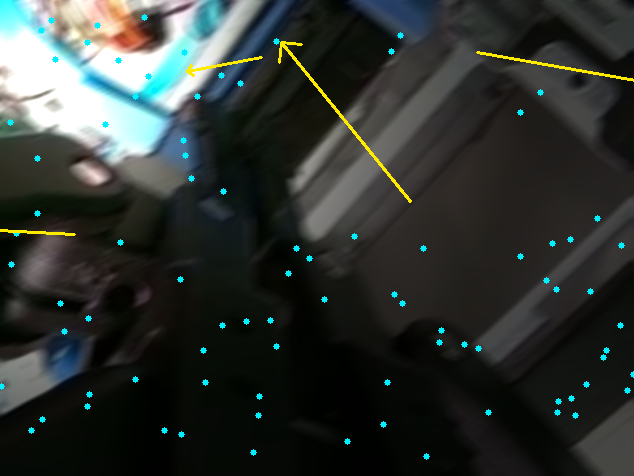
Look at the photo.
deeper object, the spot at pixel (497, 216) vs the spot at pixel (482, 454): spot at pixel (497, 216)
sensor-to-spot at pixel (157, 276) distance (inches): 4.2
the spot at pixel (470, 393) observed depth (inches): 4.6
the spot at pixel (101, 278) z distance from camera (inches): 4.3
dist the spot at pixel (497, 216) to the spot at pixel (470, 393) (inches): 5.7
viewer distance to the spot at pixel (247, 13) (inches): 6.5
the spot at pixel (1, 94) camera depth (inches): 12.2
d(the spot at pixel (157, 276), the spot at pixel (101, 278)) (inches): 0.3
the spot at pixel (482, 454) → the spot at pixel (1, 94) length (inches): 10.2
